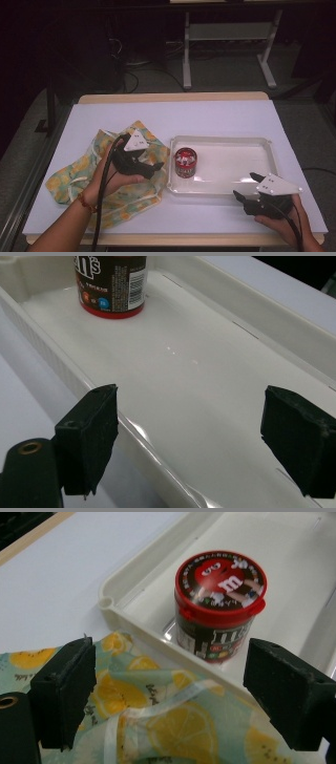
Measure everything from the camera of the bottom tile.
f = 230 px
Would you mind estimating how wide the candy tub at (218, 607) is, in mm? About 58 millimetres across.
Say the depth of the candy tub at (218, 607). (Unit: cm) Estimated at 15.0 centimetres.
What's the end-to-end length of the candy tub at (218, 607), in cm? Around 9.4 centimetres long.
